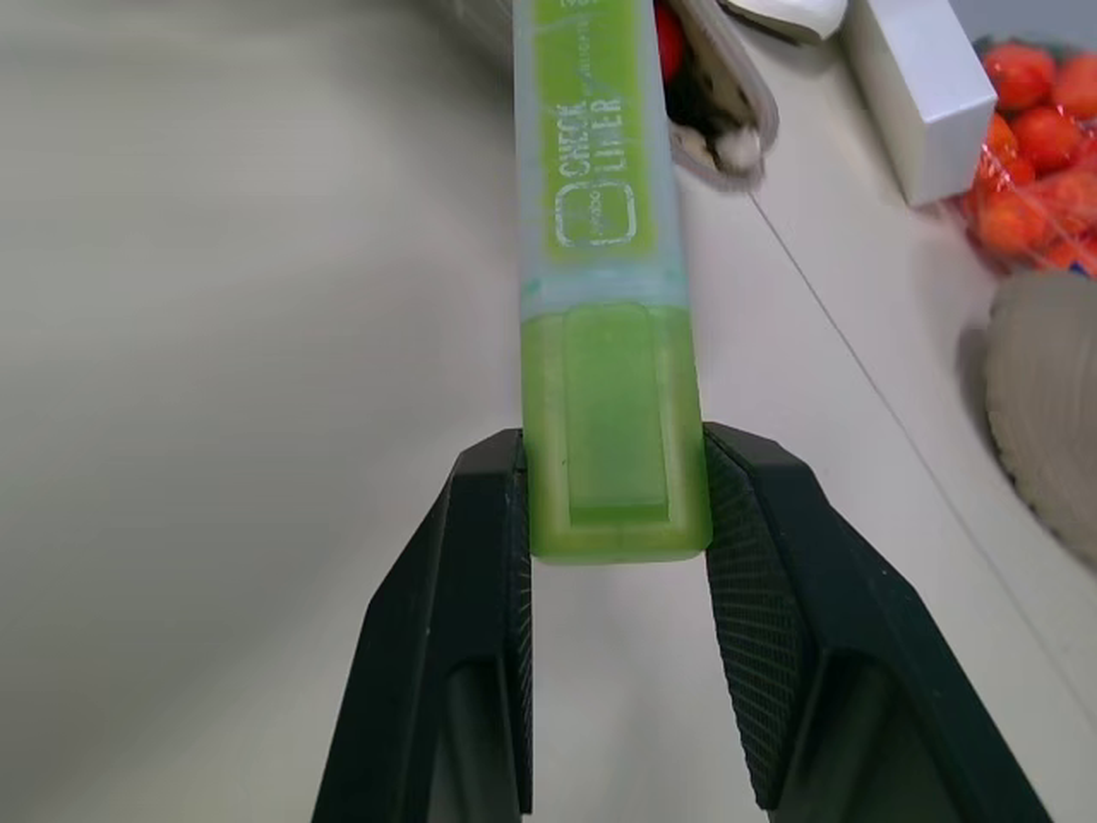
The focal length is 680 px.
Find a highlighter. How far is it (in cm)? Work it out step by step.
Location: (599, 328)
Opposite edges: (520, 285), (686, 274)
Span in pixels = √((686 - 520)² + (285 - 274)²) = 166 px
True span ≈ 2.4 cm
Distance from the camera = focal length × true span / span in pixels = 680 × 2.4 / 166 = 9.8 cm
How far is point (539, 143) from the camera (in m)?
0.10
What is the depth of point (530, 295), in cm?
9.6
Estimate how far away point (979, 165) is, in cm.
38.4
